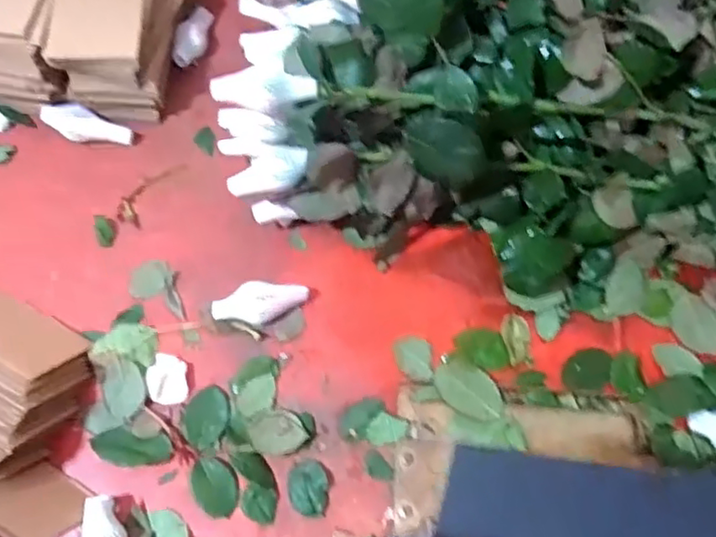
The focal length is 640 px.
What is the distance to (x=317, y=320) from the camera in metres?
0.558

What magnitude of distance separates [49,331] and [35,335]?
0.013m

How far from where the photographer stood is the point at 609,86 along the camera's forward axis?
52.3 centimetres

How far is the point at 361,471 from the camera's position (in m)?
0.509

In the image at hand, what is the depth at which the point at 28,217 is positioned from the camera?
583mm

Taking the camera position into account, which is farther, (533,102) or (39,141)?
(39,141)

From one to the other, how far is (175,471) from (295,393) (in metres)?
0.113

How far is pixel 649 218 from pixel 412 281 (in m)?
0.205

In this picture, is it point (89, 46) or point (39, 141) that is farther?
point (39, 141)

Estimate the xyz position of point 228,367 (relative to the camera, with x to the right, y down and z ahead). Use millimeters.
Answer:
(-109, 84, 538)

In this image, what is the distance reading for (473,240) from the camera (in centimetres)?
60.0

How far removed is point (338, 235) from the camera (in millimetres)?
591

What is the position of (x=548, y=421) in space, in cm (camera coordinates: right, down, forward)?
(15.3, 12.4, 51.6)

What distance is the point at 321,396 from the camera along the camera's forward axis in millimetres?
532

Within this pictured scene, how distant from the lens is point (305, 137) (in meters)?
0.511

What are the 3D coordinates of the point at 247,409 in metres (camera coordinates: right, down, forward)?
(-0.090, 0.115, 0.519)

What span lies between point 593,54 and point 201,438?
0.432m

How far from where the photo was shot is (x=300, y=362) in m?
0.542

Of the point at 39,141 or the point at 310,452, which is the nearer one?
the point at 310,452

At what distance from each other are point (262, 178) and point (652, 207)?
1.078 feet

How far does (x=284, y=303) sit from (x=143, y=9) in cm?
29.8
